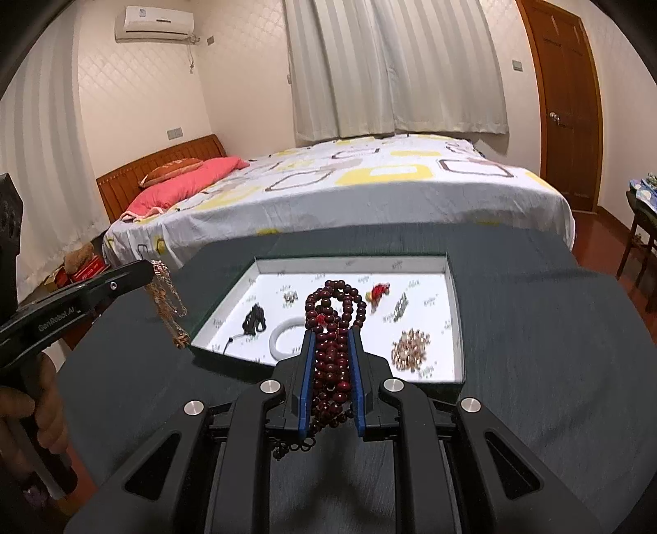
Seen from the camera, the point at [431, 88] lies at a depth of 1.31 m.
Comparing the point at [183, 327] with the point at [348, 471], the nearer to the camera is the point at [348, 471].
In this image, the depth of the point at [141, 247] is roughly 0.91 m.
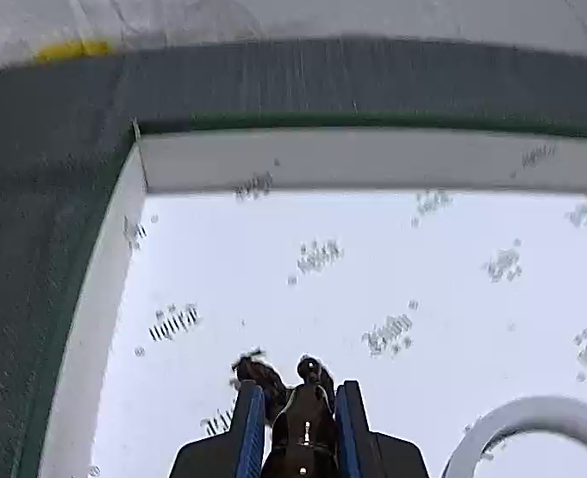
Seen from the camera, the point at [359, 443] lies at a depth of 0.09 m.
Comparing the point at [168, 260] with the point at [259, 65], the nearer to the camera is the point at [168, 260].
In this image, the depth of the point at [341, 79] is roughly 0.34 m.
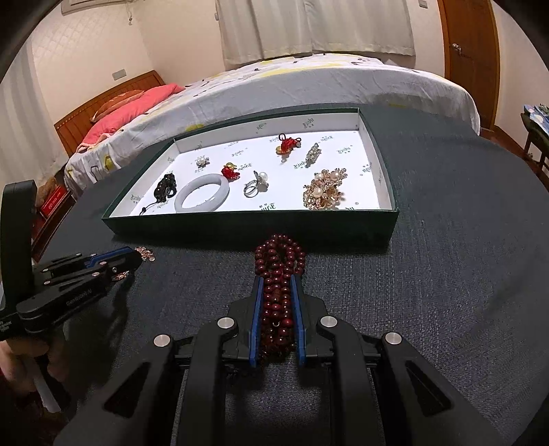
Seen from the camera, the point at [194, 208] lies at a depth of 0.21 m.
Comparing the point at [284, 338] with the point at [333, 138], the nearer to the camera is the point at [284, 338].
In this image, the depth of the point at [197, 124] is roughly 0.55 m.
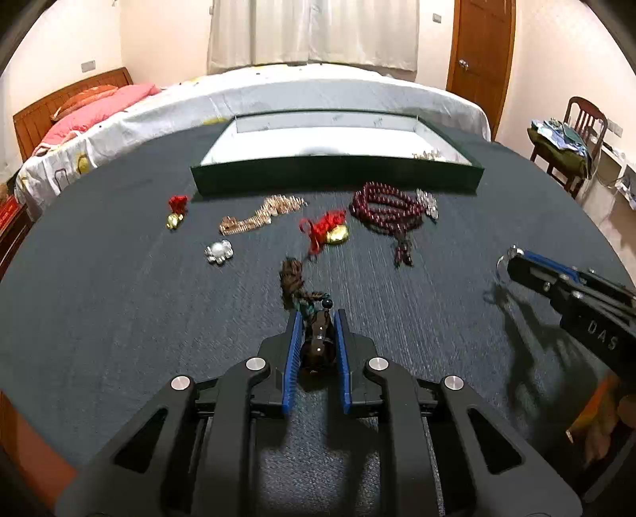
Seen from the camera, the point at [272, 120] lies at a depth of 0.37 m.
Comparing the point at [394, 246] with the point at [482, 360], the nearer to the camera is the point at [482, 360].
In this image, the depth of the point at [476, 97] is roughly 1.66 m.
